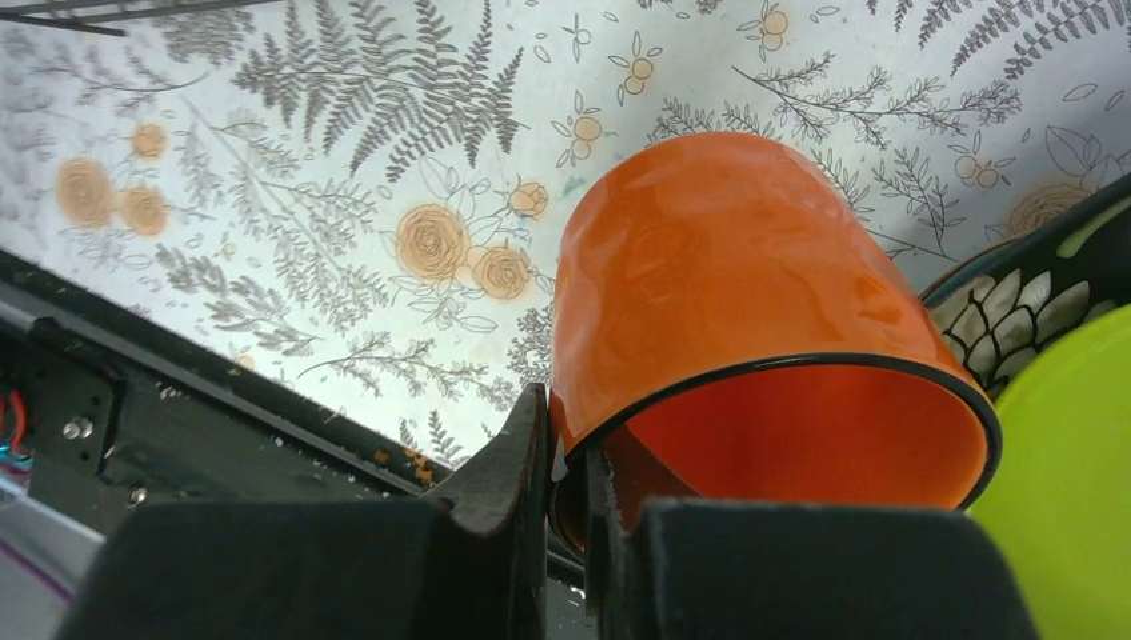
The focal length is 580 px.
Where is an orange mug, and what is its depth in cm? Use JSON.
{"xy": [751, 350], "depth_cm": 9.3}
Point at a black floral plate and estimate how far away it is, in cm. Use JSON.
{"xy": [1046, 280], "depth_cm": 20.1}
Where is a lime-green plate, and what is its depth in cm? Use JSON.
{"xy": [1050, 510], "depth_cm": 21.3}
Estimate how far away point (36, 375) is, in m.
0.352
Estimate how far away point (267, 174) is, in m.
0.310
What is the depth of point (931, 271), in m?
0.262
